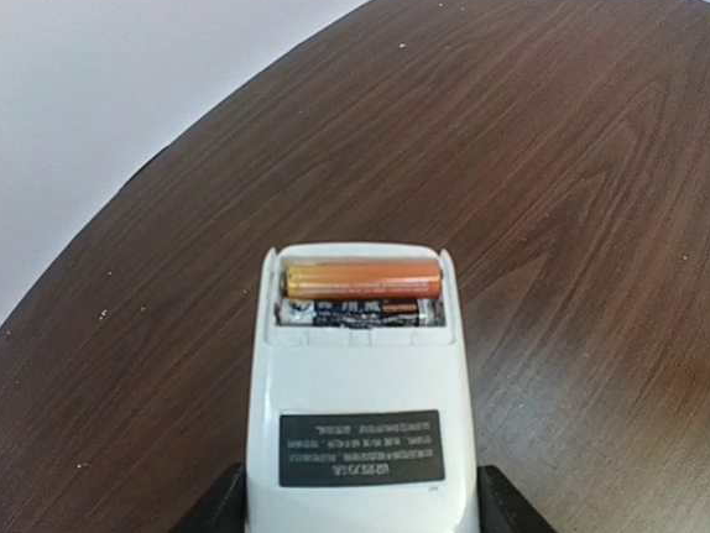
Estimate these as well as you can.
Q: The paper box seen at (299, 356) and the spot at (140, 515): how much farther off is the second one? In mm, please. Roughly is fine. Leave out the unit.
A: not in this picture
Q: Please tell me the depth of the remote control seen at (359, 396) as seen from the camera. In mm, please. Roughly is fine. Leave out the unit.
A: 94
